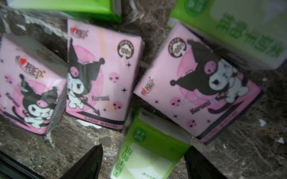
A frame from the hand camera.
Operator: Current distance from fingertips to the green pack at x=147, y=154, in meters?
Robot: 0.009 m
